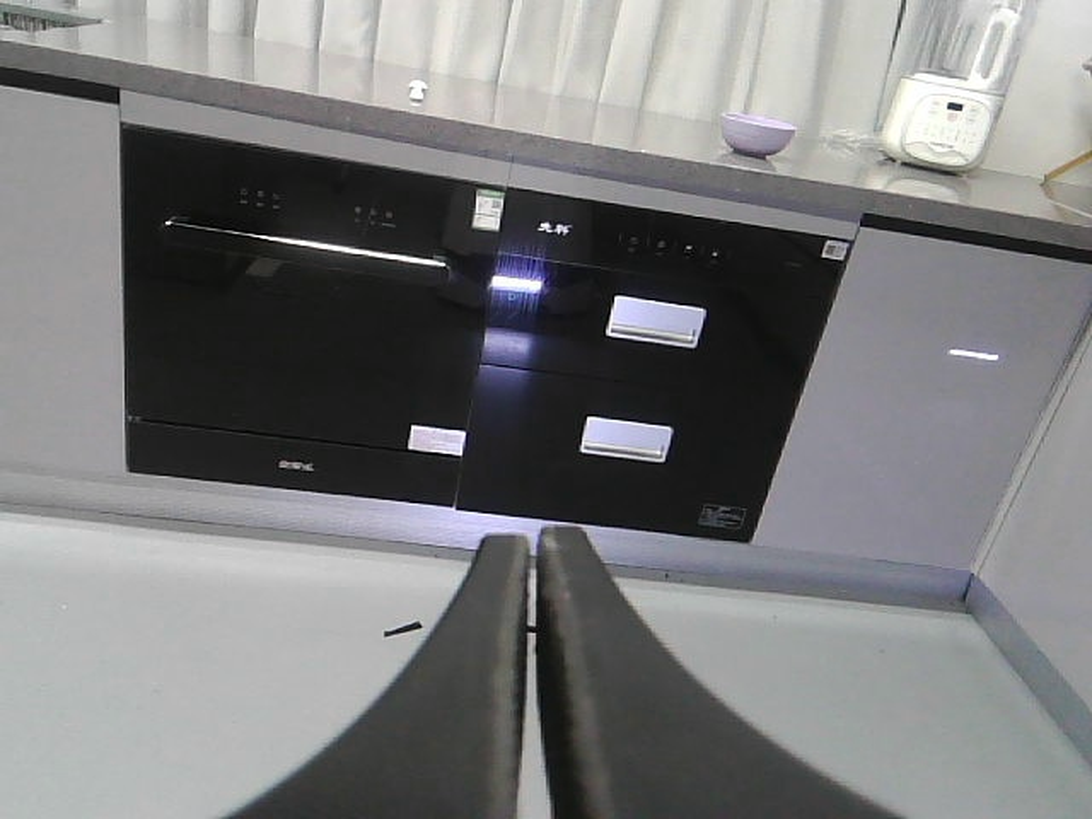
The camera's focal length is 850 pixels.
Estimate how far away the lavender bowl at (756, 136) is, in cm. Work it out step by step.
True size: about 11.7 cm
Edge pixels: (722, 131), (791, 142)
Size in the image = sqrt((791 - 722)^2 + (142 - 131)^2) = 70 px
Depth = focal length * true size / size in the image = 850 * 11.7 / 70 = 142.1 cm
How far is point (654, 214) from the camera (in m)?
1.37
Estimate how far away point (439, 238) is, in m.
1.37
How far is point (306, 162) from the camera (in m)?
1.31
